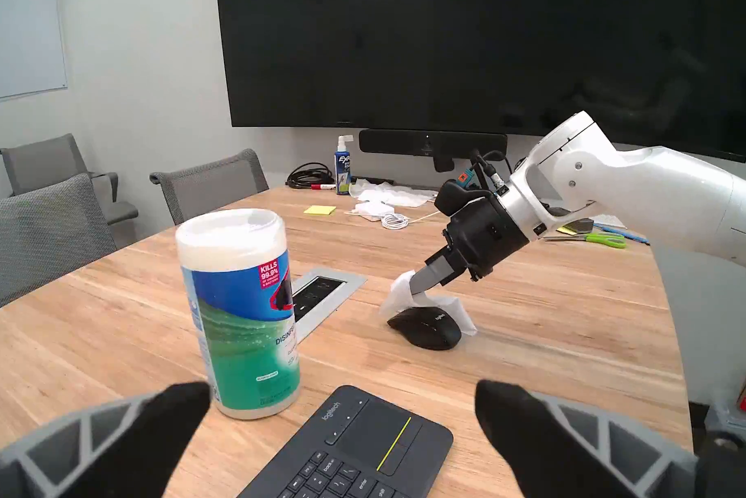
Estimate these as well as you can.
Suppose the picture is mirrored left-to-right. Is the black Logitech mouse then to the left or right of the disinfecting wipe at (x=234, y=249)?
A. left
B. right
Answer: A.
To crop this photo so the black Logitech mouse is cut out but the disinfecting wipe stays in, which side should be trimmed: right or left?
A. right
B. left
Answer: A.
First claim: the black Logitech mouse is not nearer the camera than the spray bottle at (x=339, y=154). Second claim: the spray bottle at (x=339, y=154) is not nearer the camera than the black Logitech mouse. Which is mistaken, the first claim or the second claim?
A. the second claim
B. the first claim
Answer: B.
